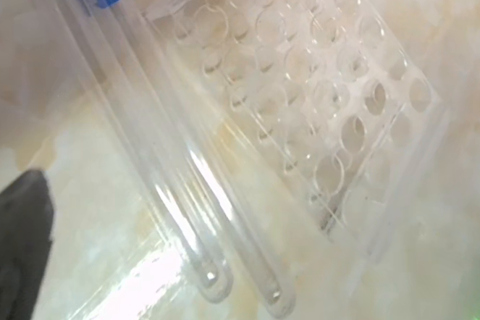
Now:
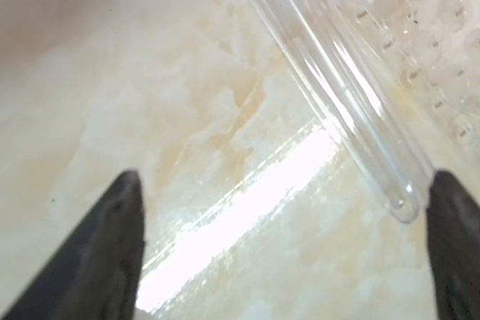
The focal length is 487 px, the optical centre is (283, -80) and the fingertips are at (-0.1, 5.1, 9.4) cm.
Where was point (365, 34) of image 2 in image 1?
[187, 57]
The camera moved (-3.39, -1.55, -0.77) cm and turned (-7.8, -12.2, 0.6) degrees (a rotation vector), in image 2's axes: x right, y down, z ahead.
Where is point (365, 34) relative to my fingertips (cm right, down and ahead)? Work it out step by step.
Same point in image 1: (187, 57)
Lens distortion: small
Without the rotation = (187, 57) rotated by (7.8, 12.2, -0.6) degrees = (294, -14)
Parallax in x = 294 − 365 = -71 px
Pixels from centre = 294 − 283 = 11 px
Depth = (focal length × move right − pixels from centre × move ahead) / parallax = (487 × (-3.39) − 11 × (-0.77)) / (-71) = (-1650.93 − (-8.47)) / (-71) = -1642.46 / (-71) = 23.1 cm
Right of the camera ≈ 3.9 cm
Down from the camera ≈ 5.1 cm
Offset = (right, down, depth) − fingertips = (3.9, 5.1, 23.1) − (-0.1, 5.1, 9.4) = (4.0, 0.0, 13.7) cm
Between the fingers? no
